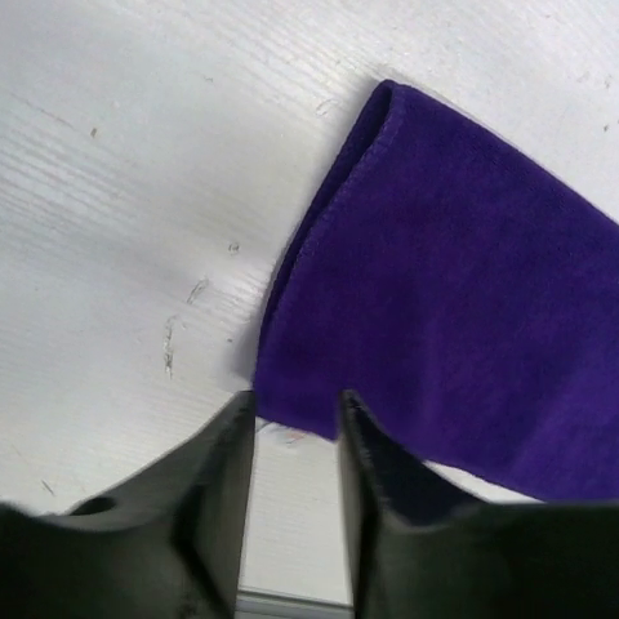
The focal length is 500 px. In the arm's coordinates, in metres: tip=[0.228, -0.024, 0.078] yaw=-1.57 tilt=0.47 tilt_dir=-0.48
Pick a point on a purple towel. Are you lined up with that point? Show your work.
Purple towel: pixel (511, 334)
Where the gripper would land: (267, 310)
Offset right in the picture ≈ 0.115 m
Offset up in the picture ≈ -0.022 m
Picture right, in the arm's axes = (cos(yaw), sin(yaw)) = (cos(-1.57), sin(-1.57)) = (0.001, -1.000)
Picture up, in the arm's axes = (-sin(yaw), cos(yaw)) = (1.000, 0.001)
Move = offset right * picture right + offset up * picture up = 0.115 * (0.001, -1.000) + (-0.022) * (1.000, 0.001) = (-0.022, -0.115) m
Target = tip + move = (0.228, -0.024) + (-0.022, -0.115) = (0.206, -0.139) m
Distance to move = sqrt((-0.022)^2 + (-0.115)^2) = 0.117 m
Lined up (within 0.02 m)? 0.117 >= 0.02, so no
